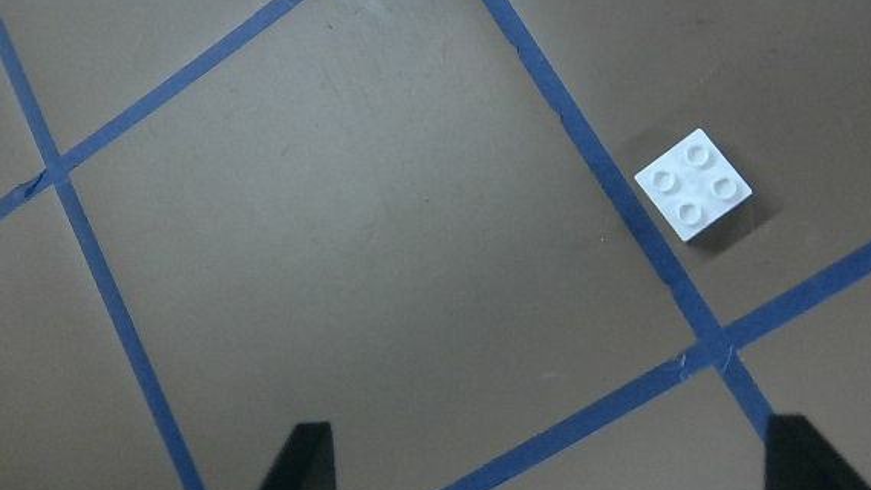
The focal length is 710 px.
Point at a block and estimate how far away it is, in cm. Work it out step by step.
Location: (692, 181)
Edges: (659, 211), (726, 159)
Apparent size = √((726 − 659)² + (211 − 159)²) = 85 px
Physical size ≈ 3.2 cm
Depth = focal length × physical size ÷ apparent size = 710 × 3.2 ÷ 85 = 26.7 cm
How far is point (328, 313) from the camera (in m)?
0.326
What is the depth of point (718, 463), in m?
0.277
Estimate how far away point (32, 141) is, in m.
0.381
